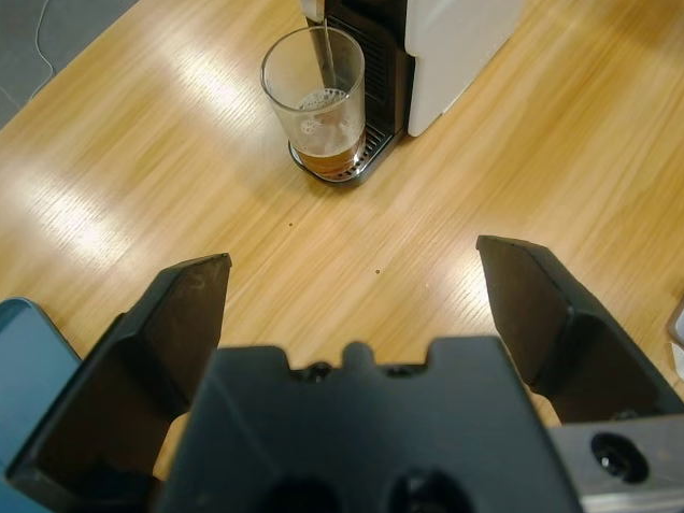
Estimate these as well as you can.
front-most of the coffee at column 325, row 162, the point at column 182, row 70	coffee at column 325, row 162
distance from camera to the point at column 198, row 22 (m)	0.41
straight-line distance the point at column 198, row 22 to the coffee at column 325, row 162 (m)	0.29
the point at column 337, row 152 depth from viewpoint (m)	0.27
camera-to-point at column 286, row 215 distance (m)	0.32
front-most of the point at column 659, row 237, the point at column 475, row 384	point at column 475, row 384
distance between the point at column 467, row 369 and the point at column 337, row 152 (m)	0.24
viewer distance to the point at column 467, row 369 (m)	0.05
